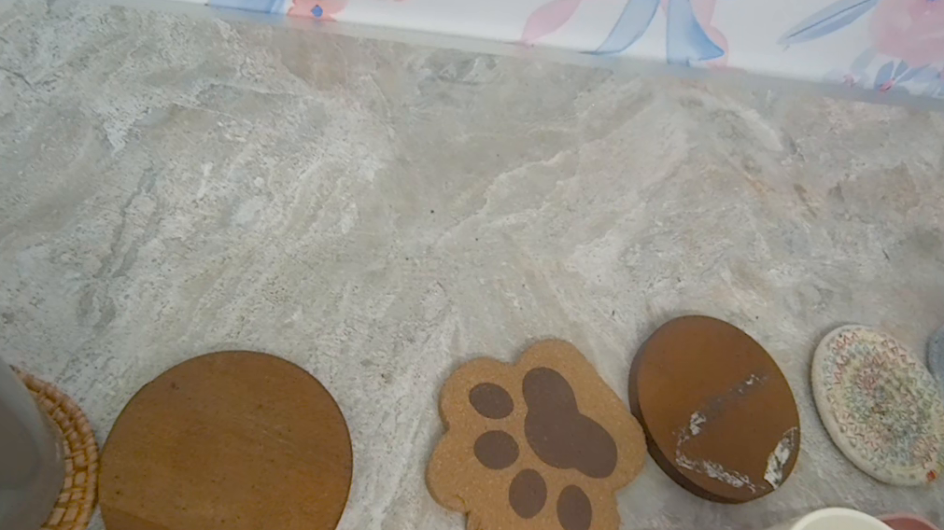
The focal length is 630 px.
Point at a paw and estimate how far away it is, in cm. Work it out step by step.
Pixel: (535, 462)
Edge pixels: (428, 466), (643, 438)
Span in pixels = √((643 - 428)² + (466 - 438)²) = 217 px
True span ≈ 12.0 cm
Depth = focal length × true span / span in pixels = 630 × 12.0 / 217 = 34.8 cm
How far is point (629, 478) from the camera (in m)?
0.335
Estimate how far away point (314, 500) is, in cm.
28.7
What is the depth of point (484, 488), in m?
0.313
